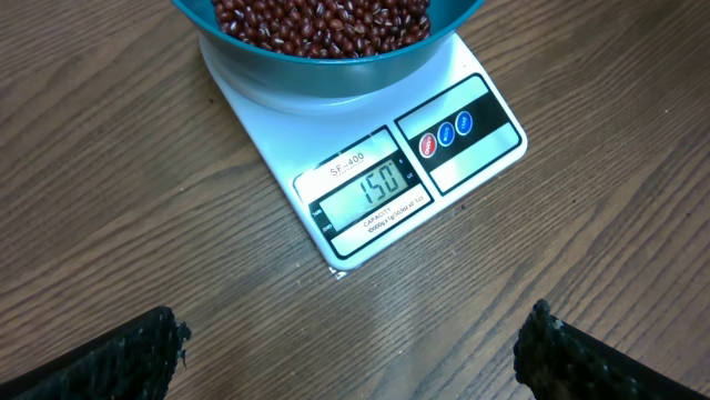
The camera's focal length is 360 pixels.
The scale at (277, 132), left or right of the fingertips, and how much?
Left: 4.7 centimeters.

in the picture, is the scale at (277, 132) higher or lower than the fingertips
Higher.

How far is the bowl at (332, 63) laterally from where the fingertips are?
Left: 0.9 centimeters.

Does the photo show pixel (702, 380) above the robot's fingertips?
No.

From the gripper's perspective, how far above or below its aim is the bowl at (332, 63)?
Up: 5.9 centimeters.

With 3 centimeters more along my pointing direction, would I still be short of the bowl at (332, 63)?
Yes.

